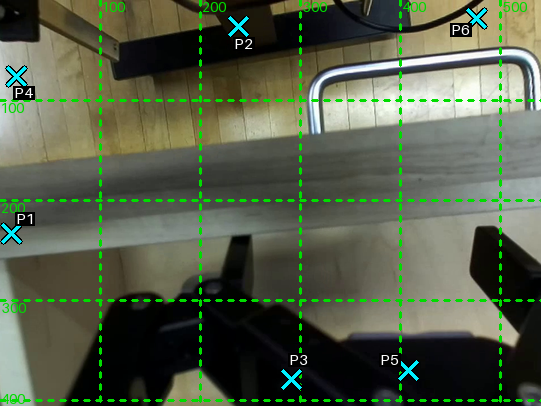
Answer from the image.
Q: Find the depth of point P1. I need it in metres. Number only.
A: 0.140
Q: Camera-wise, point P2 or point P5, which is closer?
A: point P5
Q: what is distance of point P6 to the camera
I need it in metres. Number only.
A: 0.859
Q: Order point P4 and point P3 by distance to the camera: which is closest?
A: point P3
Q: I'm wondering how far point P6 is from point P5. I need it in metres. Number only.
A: 0.977
